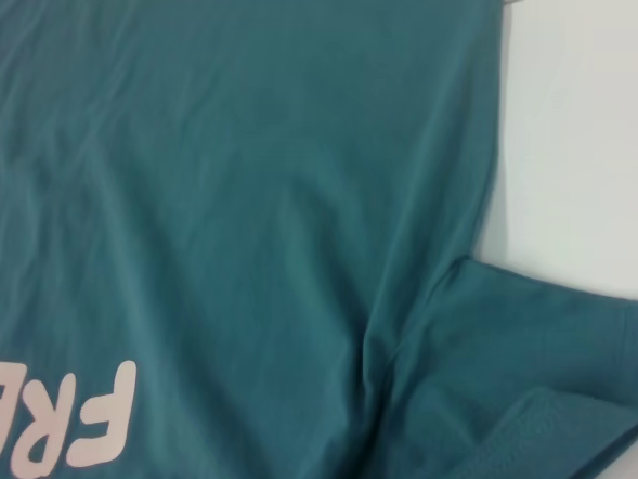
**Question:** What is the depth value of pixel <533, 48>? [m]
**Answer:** 0.299 meters

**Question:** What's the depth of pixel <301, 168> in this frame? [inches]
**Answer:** 12.8 inches

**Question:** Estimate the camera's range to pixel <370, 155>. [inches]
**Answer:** 12.2 inches

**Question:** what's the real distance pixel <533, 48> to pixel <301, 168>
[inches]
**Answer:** 4.7 inches

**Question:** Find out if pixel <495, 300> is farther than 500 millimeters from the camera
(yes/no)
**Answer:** No

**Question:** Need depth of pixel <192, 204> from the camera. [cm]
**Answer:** 34.6 centimeters

